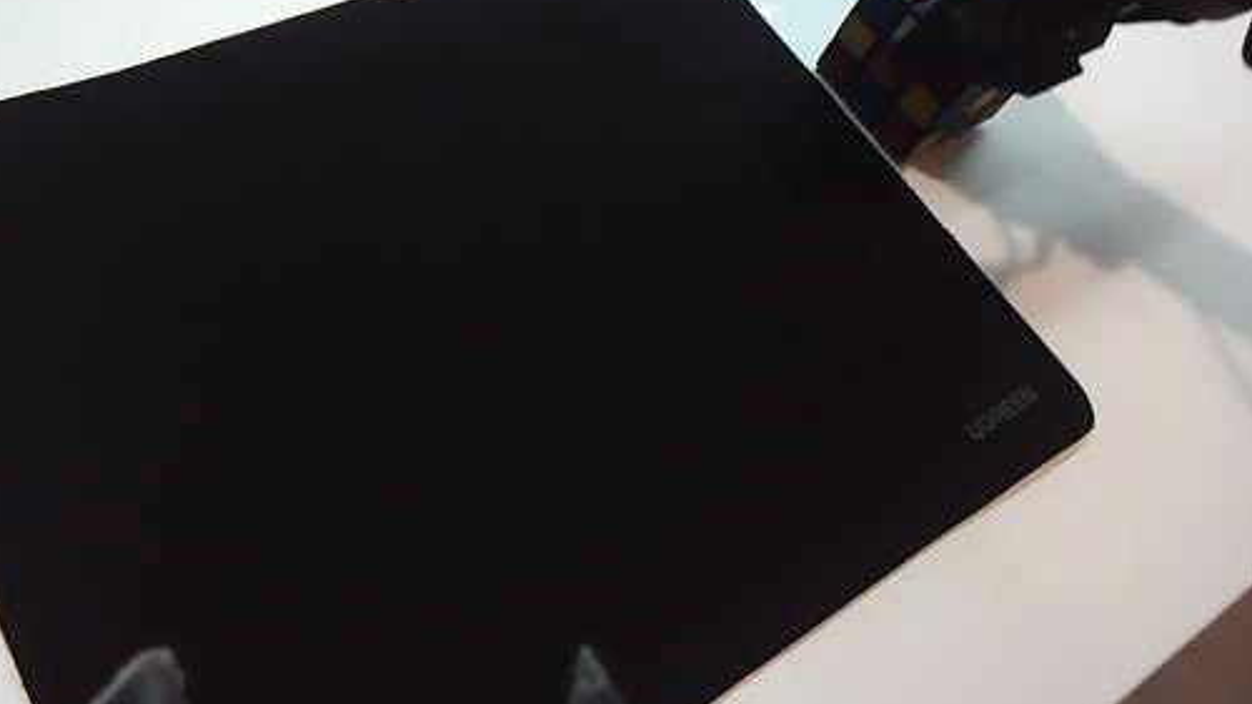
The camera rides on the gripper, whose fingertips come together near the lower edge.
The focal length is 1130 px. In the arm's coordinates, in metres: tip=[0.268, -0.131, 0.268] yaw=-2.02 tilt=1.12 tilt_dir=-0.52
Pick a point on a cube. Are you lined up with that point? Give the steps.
Cube: pixel (895, 58)
Spot straight below the gripper: below the image
Error right in the image ≈ 0.202 m
Error up in the image ≈ 0.302 m
Image right, in the arm's axes = (cos(yaw), sin(yaw)) = (cos(-2.02), sin(-2.02)) = (-0.434, -0.901)
Image up, in the arm's axes = (-sin(yaw), cos(yaw)) = (0.901, -0.434)
Move = error right * image right + error up * image up = 0.202 * (-0.434, -0.901) + 0.302 * (0.901, -0.434) = (0.184, -0.313) m
New position = tip + move = (0.268, -0.131) + (0.184, -0.313) = (0.452, -0.444) m
Distance to move = sqrt(0.184^2 + (-0.313)^2) = 0.363 m
Lined up (within 0.02 m)? 0.363 >= 0.02, so no
